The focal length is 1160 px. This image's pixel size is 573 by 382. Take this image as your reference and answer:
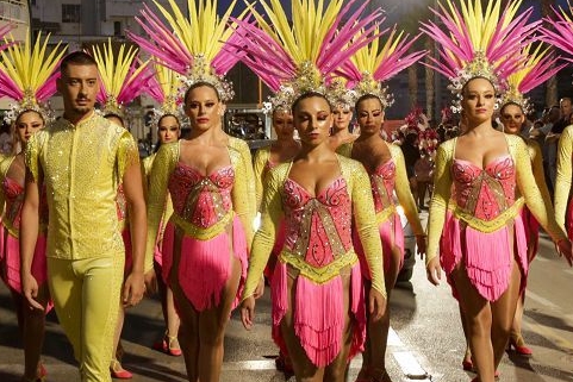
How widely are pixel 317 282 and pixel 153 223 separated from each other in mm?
1137

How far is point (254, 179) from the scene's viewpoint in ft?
24.8

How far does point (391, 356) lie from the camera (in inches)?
389

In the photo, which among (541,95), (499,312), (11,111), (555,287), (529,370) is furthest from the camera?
(541,95)

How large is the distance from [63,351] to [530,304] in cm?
535

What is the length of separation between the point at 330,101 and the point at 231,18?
1582 mm

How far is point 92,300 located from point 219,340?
44.0 inches

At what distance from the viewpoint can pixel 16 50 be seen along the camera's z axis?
396 inches

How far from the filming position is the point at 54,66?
33.7ft

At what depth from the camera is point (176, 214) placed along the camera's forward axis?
7.44m

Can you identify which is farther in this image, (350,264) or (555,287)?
(555,287)

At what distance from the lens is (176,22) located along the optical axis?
346 inches

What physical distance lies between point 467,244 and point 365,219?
5.30 feet

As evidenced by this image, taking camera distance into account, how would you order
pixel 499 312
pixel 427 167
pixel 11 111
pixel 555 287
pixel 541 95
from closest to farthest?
pixel 499 312 < pixel 11 111 < pixel 555 287 < pixel 427 167 < pixel 541 95

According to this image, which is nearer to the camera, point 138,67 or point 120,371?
point 120,371

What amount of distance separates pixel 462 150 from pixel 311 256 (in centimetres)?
210

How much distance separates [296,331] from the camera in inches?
241

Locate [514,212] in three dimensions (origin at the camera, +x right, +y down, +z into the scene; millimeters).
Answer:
(1493, 139, 7858)

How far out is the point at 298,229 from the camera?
623 cm

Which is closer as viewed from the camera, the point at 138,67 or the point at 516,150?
the point at 516,150

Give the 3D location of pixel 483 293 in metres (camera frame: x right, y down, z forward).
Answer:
(1.25, 0.65, 7.61)

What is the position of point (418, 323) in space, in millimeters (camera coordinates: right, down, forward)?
(1295, 1304, 11698)

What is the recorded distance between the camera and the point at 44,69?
33.7ft
